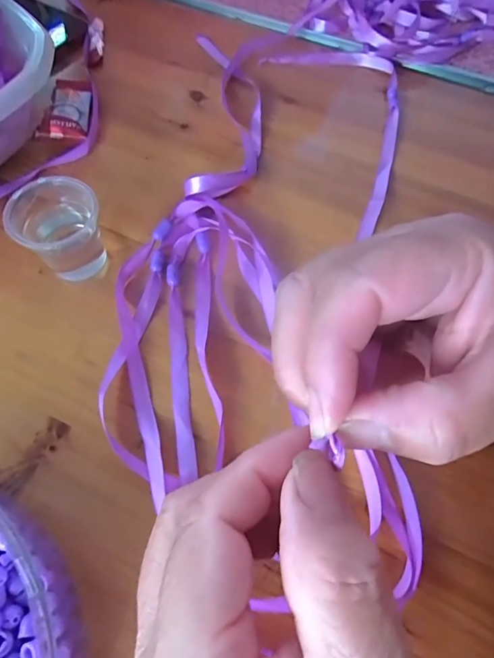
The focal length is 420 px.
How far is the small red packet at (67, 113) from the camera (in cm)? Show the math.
Edges: (59, 79), (59, 139)
Actual size ≈ 4.9 cm
Apparent size = 139 - 79 = 60 px
Distance from the camera = focal length * actual size / apparent size = 420 * 4.9 / 60 = 34.3 cm
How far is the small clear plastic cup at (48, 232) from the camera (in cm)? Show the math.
Edges: (66, 176), (66, 280)
Actual size ≈ 6.5 cm
Apparent size = 280 - 176 = 104 px
Distance from the camera = focal length * actual size / apparent size = 420 * 6.5 / 104 = 26.2 cm
